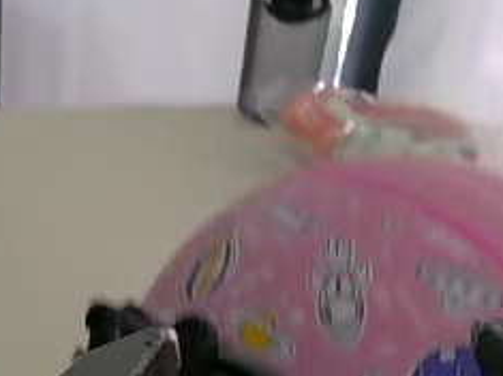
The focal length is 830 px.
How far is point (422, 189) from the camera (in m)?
0.226
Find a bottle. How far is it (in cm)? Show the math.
Position in the image: (290, 7)
Edge pixels: (249, 16), (327, 27)
Span in the image = sqrt((327 - 249)^2 + (27 - 16)^2) = 79 px
Actual span ≈ 8.5 cm
Distance = focal length * actual span / span in the image = 830 * 8.5 / 79 = 89.3 cm
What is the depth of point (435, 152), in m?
0.710
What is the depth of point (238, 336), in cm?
20.4
